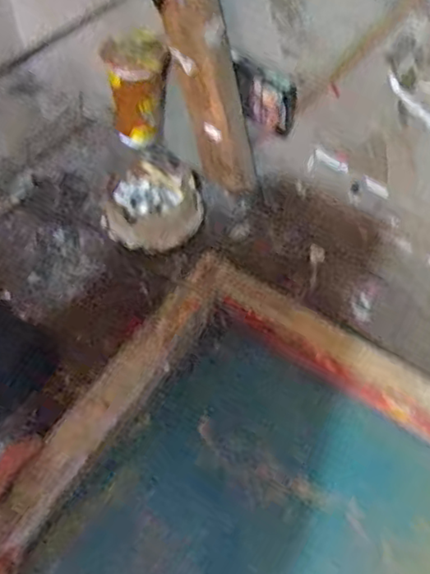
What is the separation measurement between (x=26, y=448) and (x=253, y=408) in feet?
0.550

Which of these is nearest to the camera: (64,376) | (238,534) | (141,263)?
(238,534)

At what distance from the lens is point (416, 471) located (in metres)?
0.495

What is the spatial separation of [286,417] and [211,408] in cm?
5.8

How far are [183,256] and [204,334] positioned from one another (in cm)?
9.8

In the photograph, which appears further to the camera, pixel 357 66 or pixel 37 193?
pixel 37 193

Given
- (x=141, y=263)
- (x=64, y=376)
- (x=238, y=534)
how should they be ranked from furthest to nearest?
(x=141, y=263)
(x=64, y=376)
(x=238, y=534)

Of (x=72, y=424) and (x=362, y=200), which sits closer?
(x=72, y=424)

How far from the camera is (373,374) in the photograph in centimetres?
52.4

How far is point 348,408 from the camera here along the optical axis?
521 millimetres

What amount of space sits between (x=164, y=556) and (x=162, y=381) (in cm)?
11.9

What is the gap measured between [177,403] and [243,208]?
8.99 inches

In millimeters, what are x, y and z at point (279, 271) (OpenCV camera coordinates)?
(59, -15, 609)

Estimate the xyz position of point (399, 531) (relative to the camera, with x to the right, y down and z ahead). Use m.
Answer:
(0.127, 0.165, 0.481)

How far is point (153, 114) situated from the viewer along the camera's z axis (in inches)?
27.06

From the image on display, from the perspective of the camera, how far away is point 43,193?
674 millimetres

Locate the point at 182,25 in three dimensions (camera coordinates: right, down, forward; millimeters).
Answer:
(-29, -222, 540)

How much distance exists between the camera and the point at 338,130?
580mm

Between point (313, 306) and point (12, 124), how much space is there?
50.6 cm

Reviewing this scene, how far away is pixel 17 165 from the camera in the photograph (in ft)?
2.275

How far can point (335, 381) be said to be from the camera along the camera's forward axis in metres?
0.530

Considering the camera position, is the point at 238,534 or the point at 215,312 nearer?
the point at 238,534

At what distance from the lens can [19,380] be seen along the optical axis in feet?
1.825
